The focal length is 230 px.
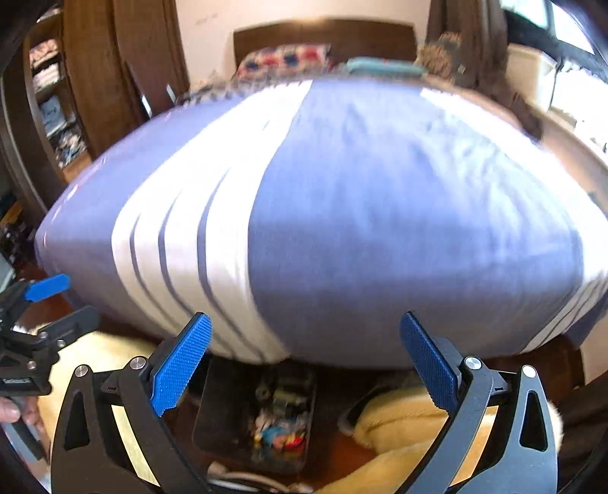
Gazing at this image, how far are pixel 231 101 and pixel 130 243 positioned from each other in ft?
2.254

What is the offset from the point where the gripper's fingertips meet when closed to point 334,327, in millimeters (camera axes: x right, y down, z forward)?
(28, 35, 78)

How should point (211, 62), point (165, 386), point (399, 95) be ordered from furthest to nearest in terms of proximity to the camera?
point (211, 62), point (399, 95), point (165, 386)

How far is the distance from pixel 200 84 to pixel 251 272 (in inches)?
91.05

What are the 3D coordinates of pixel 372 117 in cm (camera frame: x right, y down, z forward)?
(12.3, -23.9, 36.1)

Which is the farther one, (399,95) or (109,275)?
(399,95)

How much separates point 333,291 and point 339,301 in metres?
0.011

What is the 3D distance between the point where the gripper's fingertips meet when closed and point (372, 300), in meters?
0.077

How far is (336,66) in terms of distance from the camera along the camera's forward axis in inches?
51.85

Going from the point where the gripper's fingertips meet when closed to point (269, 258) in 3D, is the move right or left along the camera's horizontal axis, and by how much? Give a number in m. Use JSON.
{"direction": "left", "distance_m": 0.029}

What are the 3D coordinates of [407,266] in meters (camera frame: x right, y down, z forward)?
(0.083, 0.013, 0.175)

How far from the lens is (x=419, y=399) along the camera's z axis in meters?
0.256

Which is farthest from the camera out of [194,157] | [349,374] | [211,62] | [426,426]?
[211,62]

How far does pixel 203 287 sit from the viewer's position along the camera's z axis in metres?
0.210

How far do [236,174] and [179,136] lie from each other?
0.348 meters

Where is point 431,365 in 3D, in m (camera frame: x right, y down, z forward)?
(0.050, 0.046, 0.075)

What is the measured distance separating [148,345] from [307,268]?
1.520 ft

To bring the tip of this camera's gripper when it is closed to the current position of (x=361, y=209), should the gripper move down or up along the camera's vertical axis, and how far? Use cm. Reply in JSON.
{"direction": "up", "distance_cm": 7.1}

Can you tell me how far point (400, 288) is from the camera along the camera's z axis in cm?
17.6

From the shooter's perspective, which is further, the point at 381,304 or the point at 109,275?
the point at 109,275

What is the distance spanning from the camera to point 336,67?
1.305m

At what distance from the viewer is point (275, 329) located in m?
0.233

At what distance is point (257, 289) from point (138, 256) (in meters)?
0.151

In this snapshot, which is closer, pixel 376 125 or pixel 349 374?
pixel 376 125

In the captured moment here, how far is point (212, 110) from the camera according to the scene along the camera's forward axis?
2.020 ft

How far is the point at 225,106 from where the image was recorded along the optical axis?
62.4 cm

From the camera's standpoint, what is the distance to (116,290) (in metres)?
0.254
